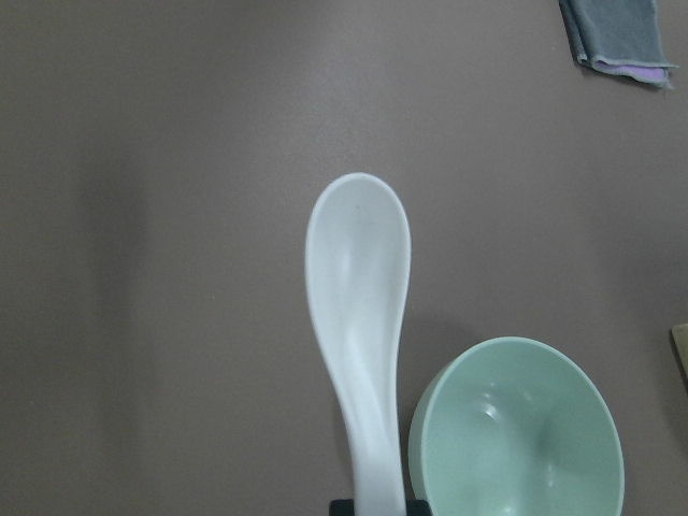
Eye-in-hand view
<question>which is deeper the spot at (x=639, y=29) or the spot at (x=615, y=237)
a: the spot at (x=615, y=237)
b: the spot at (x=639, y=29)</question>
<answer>b</answer>
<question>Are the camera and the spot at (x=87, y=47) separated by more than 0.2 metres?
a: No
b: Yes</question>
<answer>b</answer>
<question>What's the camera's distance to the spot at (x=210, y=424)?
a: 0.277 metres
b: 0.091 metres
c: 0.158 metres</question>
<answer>a</answer>
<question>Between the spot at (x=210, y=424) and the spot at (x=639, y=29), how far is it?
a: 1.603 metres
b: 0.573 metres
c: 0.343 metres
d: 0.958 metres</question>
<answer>b</answer>
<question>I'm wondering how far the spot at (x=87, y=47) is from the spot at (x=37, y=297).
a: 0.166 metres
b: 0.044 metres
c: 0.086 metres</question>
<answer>a</answer>
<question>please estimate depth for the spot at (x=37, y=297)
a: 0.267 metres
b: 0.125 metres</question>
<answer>a</answer>
